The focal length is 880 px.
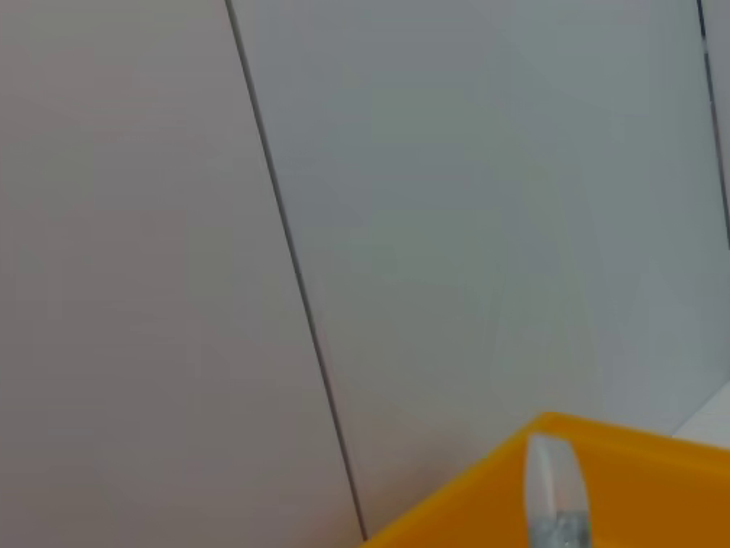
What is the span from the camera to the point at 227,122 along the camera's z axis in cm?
36.0

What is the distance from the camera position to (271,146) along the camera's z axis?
37.5 cm

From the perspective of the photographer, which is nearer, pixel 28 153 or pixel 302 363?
pixel 28 153

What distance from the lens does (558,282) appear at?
521 mm

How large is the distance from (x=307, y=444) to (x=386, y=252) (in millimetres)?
98

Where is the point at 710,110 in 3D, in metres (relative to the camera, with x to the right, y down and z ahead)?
(0.248, -0.118, 0.636)

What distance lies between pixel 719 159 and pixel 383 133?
0.34 meters

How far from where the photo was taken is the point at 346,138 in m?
0.40

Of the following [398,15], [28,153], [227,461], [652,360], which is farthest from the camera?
[652,360]

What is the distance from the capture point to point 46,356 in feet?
1.03

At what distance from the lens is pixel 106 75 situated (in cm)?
32.3

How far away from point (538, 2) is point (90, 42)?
27.4cm

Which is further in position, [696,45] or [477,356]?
[696,45]

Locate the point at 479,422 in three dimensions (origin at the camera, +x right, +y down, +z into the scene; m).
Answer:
(0.061, 0.080, 0.476)

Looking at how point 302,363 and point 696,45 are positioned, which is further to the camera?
point 696,45

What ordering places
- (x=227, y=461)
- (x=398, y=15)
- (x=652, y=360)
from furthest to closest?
(x=652, y=360), (x=398, y=15), (x=227, y=461)

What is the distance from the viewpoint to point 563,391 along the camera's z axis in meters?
0.53

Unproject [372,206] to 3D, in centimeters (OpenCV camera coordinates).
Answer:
(0.3, -3.2, 41.7)

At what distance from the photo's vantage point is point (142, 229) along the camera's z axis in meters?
0.34

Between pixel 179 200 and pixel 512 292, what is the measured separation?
0.708 ft

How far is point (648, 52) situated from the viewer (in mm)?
577

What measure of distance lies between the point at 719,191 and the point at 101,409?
49.3cm

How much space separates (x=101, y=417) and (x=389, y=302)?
0.498 ft
